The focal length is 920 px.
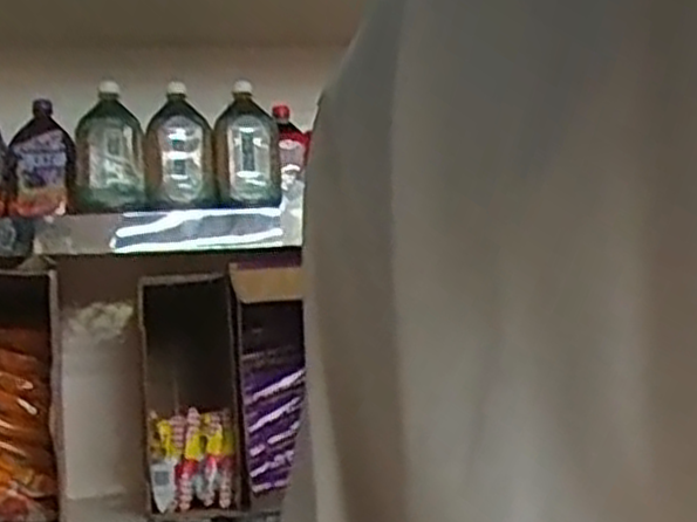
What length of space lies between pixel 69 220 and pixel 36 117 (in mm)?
253

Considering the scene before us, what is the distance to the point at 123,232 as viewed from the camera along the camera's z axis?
127.2 cm

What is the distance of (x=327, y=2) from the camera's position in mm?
1612

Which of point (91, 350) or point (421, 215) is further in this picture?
point (91, 350)

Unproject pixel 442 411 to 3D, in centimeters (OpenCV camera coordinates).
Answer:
(2.4, 3.9, 23.7)

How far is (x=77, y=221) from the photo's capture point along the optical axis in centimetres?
130.5

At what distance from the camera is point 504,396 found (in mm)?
224

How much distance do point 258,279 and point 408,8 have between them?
3.250ft

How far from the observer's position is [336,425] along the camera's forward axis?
297mm

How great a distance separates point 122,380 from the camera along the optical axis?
1811 millimetres

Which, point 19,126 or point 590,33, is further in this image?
point 19,126

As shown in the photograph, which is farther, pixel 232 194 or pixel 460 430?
pixel 232 194

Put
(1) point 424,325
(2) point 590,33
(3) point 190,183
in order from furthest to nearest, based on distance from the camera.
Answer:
(3) point 190,183 > (1) point 424,325 > (2) point 590,33

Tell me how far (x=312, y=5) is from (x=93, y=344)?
0.726 meters

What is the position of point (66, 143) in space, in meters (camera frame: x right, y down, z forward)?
(-0.452, -0.189, 1.467)

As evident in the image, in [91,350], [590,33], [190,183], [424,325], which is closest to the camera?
[590,33]

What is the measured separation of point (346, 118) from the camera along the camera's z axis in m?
0.297

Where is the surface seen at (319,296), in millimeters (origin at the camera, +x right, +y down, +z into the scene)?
(-10, 12, 305)

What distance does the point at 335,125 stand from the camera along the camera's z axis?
30.2cm

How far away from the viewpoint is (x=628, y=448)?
0.629ft

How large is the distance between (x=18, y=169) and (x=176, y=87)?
270 mm

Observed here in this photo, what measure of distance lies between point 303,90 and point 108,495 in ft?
2.845

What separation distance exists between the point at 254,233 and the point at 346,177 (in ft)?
3.604
